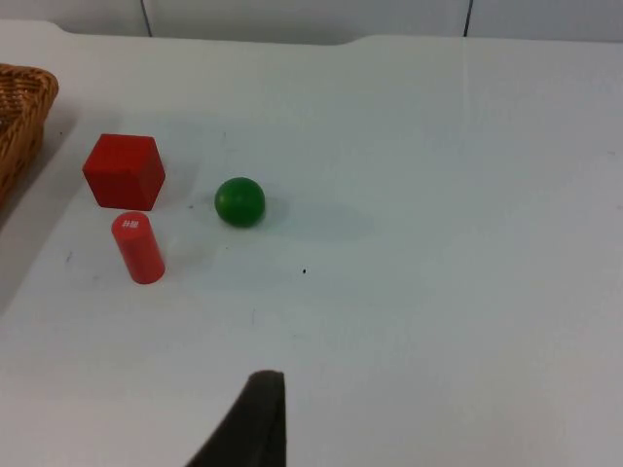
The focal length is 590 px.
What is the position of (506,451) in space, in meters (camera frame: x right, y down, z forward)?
(0.127, 0.131, 0.389)

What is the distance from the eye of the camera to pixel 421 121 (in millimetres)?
618

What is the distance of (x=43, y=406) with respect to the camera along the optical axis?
0.42 m

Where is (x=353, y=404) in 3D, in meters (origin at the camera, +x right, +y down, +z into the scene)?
(0.030, 0.107, 0.414)

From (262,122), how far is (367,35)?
0.21 m

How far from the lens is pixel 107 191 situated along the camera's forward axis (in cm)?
52.6

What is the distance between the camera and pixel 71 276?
495mm

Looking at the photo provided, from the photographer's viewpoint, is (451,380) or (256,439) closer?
(256,439)

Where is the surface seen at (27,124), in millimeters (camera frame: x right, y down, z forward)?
(-254, -114, 538)

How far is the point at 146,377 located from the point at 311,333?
12.5cm

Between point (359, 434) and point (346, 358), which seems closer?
point (359, 434)

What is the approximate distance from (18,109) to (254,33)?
304 millimetres

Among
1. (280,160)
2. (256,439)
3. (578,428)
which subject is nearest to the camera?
(256,439)

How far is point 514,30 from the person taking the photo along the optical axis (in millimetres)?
711

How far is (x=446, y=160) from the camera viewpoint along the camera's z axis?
57.7 centimetres

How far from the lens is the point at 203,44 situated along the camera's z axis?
0.72 m

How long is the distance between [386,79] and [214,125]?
0.20m

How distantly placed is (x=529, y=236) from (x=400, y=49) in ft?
1.02

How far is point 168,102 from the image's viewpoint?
649mm

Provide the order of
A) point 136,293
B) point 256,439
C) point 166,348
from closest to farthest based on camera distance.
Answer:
1. point 256,439
2. point 166,348
3. point 136,293

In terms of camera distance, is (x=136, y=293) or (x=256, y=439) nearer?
(x=256, y=439)

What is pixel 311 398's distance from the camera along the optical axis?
41.7 cm

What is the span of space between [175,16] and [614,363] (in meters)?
0.62
